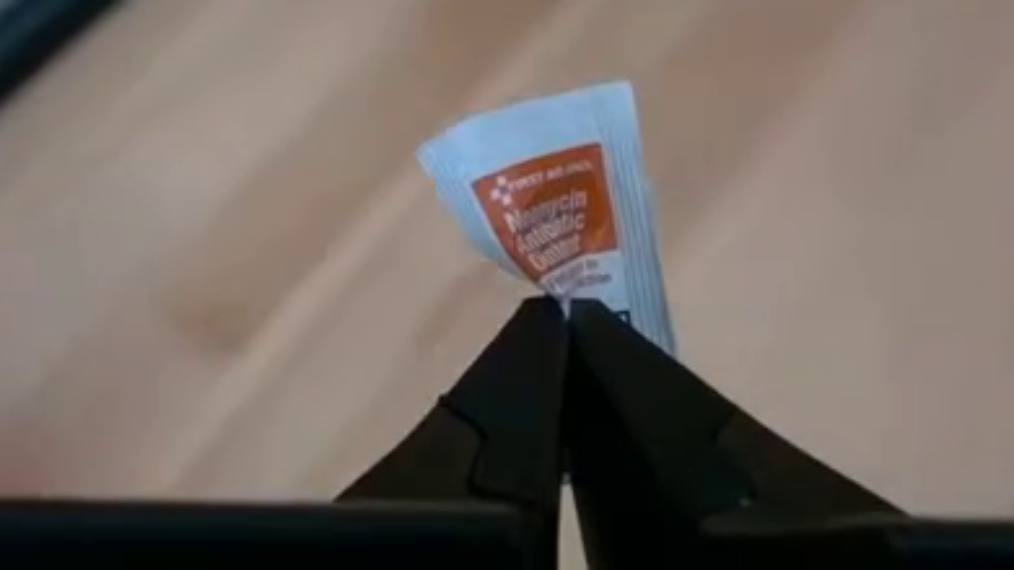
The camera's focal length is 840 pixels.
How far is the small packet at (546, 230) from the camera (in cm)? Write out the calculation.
True size ≈ 2.5 cm
Edge pixels: (473, 242), (655, 214)
Apparent size = √((655 - 473)² + (242 - 214)²) = 184 px
Depth = focal length × true size / apparent size = 840 × 2.5 / 184 = 11.4 cm
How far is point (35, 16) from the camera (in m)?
0.322
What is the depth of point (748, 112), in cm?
30.4
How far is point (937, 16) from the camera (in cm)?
31.8
